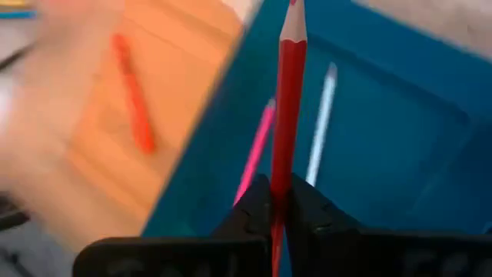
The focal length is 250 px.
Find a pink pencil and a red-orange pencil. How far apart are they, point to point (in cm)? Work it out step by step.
Pink pencil: at (260, 141), depth ≈ 23.7 cm
Red-orange pencil: at (141, 125), depth ≈ 27.4 cm
Offset in the image plane ≈ 13.0 cm
Depth offset = 27.4 − 23.7 = 3.7 cm
Straight-line distance = √(offset in the image plane² + depth offset²) = √(13.0² + 3.7²) = 13.5 cm
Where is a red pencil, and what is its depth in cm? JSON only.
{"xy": [293, 46], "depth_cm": 6.0}
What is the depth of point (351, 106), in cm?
21.1
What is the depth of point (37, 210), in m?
0.336
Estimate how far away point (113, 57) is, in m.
0.280
